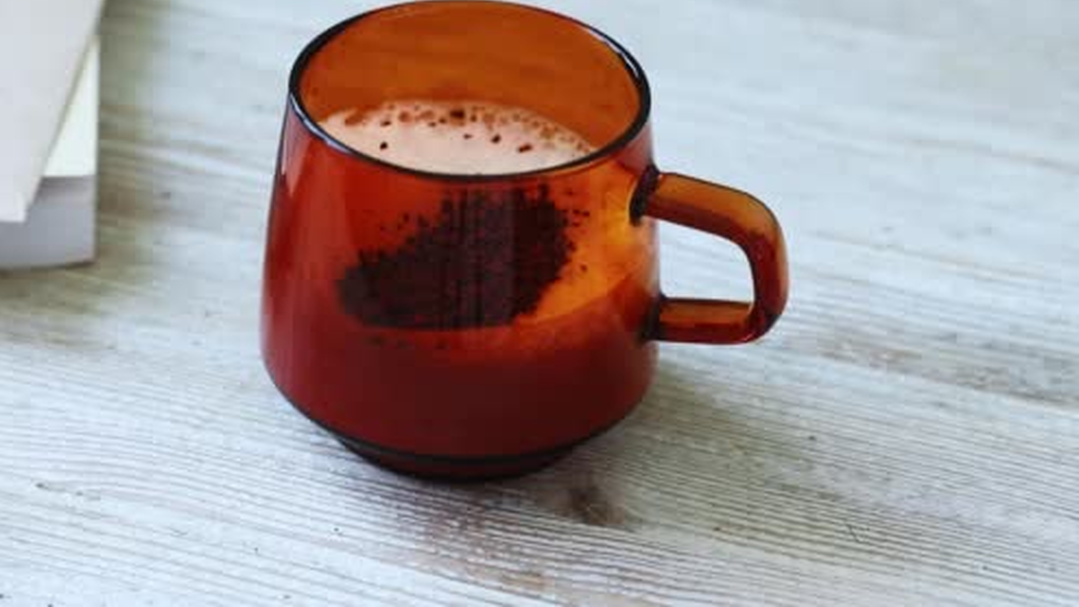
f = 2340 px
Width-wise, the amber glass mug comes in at 11.7cm.
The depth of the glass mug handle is 53.0cm.
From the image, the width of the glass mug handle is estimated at 3.1cm.
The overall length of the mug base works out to 5.4cm.
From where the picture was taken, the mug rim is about 50.8cm away.
